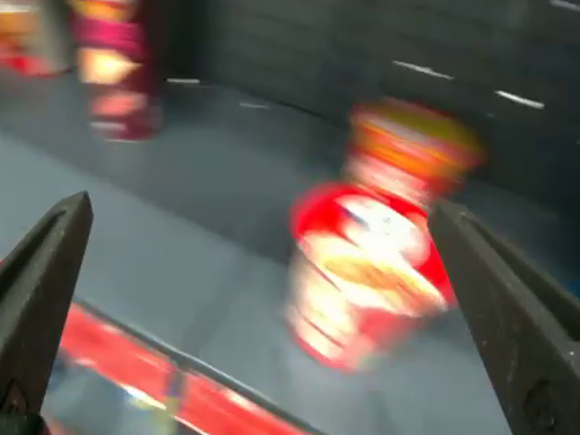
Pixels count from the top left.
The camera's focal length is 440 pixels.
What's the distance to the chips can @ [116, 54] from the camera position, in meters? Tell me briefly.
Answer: The chips can @ [116, 54] appears at a camera distance of 0.412 m.
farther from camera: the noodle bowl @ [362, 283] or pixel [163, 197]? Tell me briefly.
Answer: Of the pair the noodle bowl @ [362, 283] and pixel [163, 197], the one farther out is pixel [163, 197].
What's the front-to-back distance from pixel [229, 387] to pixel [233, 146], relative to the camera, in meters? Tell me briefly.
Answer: With pixel [229, 387] set to zero depth, pixel [233, 146] sits at 0.191 m.
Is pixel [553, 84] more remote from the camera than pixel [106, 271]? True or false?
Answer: True.
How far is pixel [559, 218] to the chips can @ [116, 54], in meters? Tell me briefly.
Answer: As the crow flies, pixel [559, 218] to the chips can @ [116, 54] is 0.500 m.
